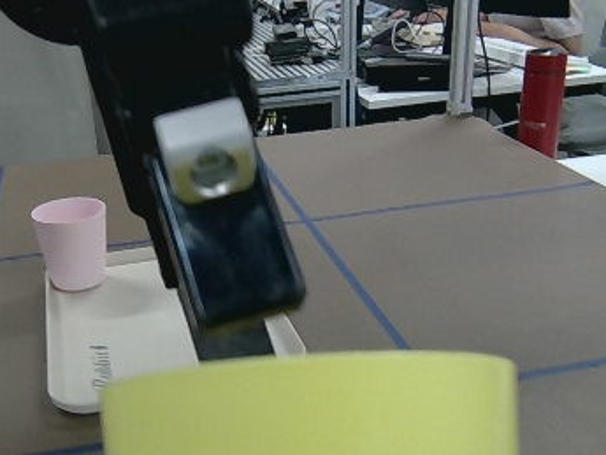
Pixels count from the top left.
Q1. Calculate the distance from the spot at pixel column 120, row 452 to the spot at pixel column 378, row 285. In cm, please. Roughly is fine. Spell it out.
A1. seventy-five centimetres

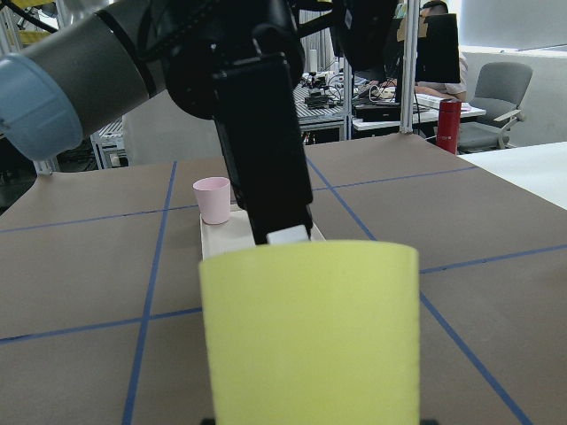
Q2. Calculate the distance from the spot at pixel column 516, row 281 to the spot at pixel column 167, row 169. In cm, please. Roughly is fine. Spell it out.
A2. ninety-seven centimetres

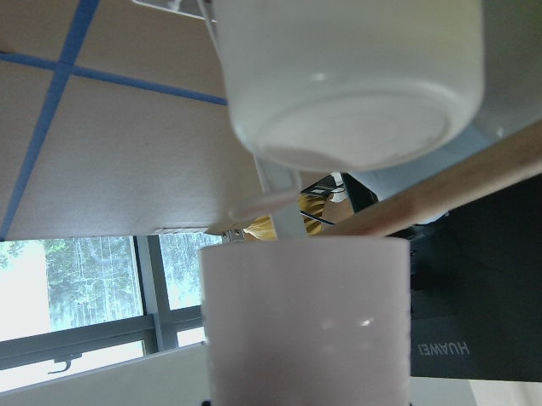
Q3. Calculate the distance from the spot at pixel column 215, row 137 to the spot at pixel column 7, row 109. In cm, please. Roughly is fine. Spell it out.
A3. eighteen centimetres

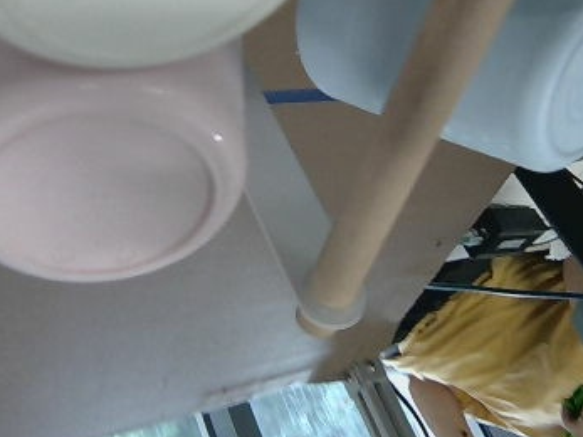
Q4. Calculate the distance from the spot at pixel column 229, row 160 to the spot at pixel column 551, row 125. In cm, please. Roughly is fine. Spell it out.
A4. nine centimetres

